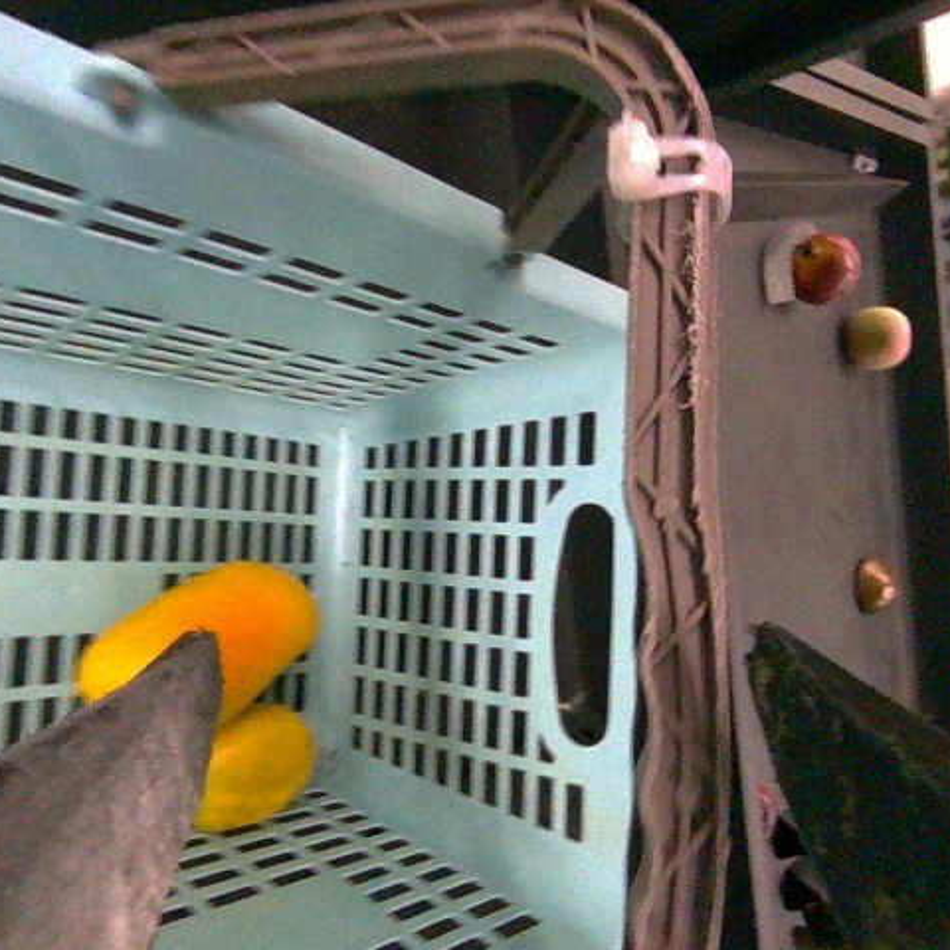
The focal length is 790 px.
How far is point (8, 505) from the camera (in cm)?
33.1
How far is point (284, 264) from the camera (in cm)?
24.6
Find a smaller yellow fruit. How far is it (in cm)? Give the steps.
Position in the image: (266, 751)
Edges: (246, 823), (276, 706)
Size in pixels = sqrt((276 - 246)^2 + (823 - 706)^2) = 121 px
True size ≈ 5.4 cm
Distance from the camera = focal length * true size / size in pixels = 790 * 5.4 / 121 = 35.3 cm
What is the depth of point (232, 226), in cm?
21.9
